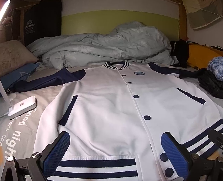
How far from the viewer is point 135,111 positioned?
0.907 feet

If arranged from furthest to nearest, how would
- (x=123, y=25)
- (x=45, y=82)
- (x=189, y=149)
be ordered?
(x=123, y=25) → (x=45, y=82) → (x=189, y=149)

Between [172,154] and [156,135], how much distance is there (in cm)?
13.1

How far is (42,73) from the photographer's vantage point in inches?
28.61

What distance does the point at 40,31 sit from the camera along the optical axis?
875 millimetres

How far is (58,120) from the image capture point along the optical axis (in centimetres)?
23.1

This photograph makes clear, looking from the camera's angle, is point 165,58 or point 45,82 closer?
point 45,82

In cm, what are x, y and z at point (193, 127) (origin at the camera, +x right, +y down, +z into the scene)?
(19.2, 8.1, 18.7)

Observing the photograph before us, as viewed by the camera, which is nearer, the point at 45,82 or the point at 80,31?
the point at 45,82

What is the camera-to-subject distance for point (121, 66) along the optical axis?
2.335ft

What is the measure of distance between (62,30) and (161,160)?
1.326m

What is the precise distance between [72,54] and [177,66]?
2.757 ft

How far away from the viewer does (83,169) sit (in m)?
0.138

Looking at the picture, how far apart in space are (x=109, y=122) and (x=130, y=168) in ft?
0.405

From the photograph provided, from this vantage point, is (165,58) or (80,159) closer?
(80,159)

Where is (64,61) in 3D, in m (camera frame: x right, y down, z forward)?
(-0.351, -0.230, 0.745)

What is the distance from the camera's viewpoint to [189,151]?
0.140 metres

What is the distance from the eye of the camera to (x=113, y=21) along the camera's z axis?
3.296ft

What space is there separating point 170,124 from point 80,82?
1.352 ft

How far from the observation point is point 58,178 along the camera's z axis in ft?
0.381

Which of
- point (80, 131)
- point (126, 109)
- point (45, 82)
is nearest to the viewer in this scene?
point (80, 131)

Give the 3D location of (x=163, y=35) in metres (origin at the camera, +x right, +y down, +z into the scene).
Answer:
(0.436, -0.483, 0.756)

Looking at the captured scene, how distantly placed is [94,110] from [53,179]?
0.204 metres
